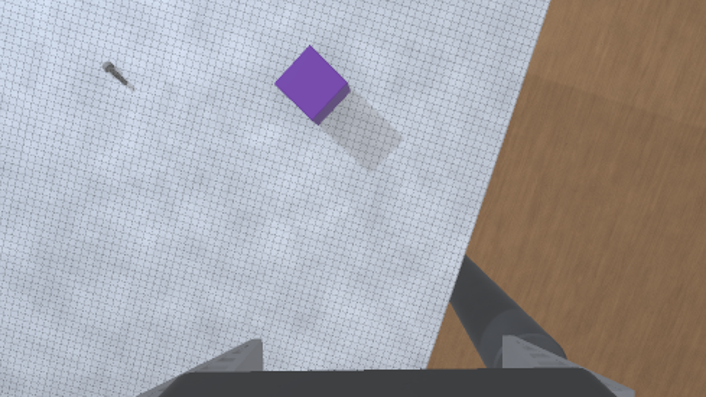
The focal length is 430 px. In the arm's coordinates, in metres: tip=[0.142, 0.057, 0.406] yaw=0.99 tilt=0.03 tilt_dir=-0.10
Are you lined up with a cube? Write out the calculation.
Cube: pixel (314, 85)
Going straight down, the gripper lands at: (376, 227)
Error right in the picture ~ -0.061 m
Error up in the picture ~ 0.153 m
Picture right, in the arm's axes = (cos(yaw), sin(yaw)) = (cos(0.99), sin(0.99)) = (0.549, 0.836)
Picture up, in the arm's axes = (-sin(yaw), cos(yaw)) = (-0.836, 0.549)
Move = error right * picture right + error up * picture up = -0.061 * (0.549, 0.836) + 0.153 * (-0.836, 0.549) = (-0.161, 0.033) m
Goal = tip + move = (0.142, 0.057) + (-0.161, 0.033) = (-0.019, 0.090) m
Length of the move = sqrt((-0.161)**2 + 0.033**2) = 0.164 m
Lined up (within 0.02 m)? 0.164 >= 0.02, so no
